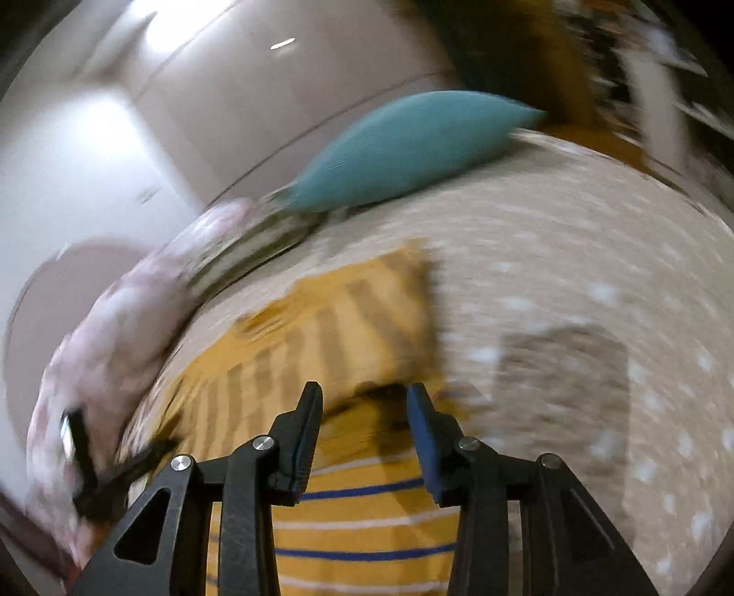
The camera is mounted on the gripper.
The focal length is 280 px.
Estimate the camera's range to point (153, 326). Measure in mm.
~589 millimeters
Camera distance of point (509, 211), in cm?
~25.0 centimeters
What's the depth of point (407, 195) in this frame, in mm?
~426 millimeters
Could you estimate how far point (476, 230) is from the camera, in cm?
~25.9 centimeters
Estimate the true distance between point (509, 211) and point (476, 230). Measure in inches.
~1.8 inches
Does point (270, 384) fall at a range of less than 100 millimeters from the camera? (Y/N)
N
